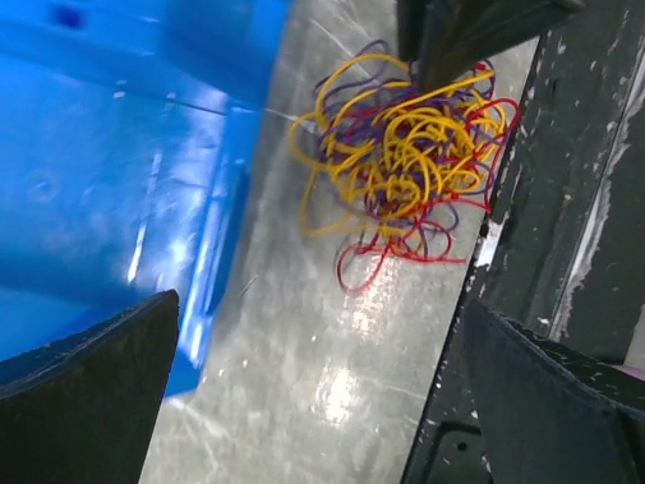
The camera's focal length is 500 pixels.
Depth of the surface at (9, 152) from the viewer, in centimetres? 28.1 centimetres.
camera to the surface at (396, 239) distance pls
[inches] 12.0 inches.
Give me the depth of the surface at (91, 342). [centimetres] 10.4 centimetres.
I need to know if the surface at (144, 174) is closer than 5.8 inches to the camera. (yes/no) No.
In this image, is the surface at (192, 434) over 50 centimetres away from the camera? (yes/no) No.
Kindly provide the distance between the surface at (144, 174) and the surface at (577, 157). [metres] 0.260 metres.
